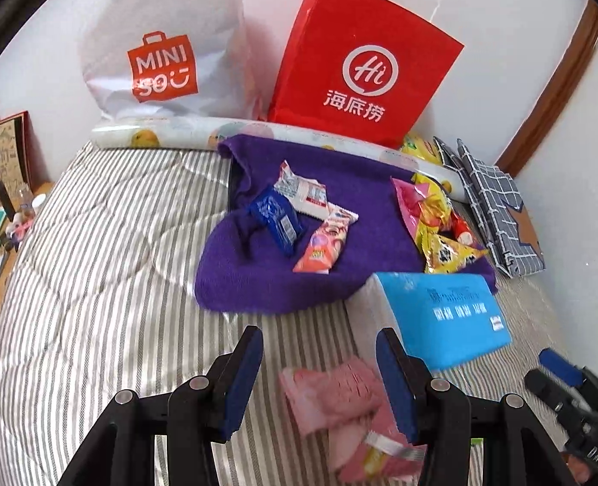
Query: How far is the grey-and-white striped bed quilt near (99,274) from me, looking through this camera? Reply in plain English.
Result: The grey-and-white striped bed quilt near (99,274) sits about 183 millimeters away.
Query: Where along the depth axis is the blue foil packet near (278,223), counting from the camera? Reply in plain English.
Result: It's about 239 millimeters away.
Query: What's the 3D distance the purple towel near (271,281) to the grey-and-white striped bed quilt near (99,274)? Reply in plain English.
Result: Just about 157 millimeters.
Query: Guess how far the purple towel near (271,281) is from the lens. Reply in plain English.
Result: Depth: 189 millimeters.
